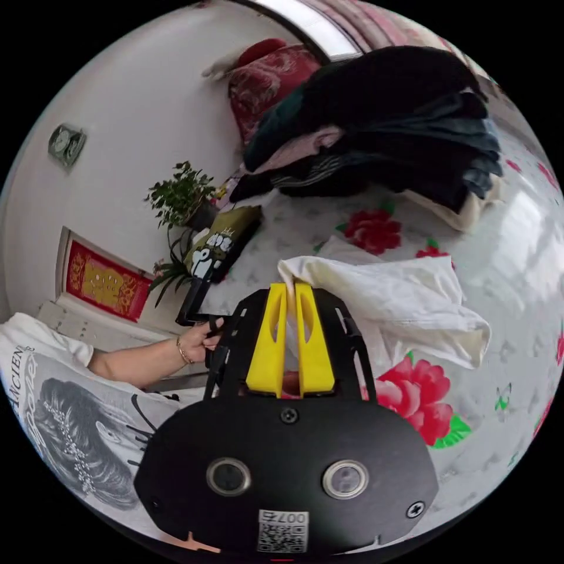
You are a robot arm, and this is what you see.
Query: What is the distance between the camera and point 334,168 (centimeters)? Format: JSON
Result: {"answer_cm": 38.2}
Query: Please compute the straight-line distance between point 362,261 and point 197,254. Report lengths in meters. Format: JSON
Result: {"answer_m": 0.652}
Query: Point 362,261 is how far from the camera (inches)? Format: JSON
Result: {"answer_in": 14.6}
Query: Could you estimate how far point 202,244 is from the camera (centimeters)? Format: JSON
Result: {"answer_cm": 69.4}
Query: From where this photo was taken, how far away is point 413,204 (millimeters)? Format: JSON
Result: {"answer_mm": 333}
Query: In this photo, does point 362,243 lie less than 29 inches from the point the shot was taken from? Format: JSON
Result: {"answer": true}
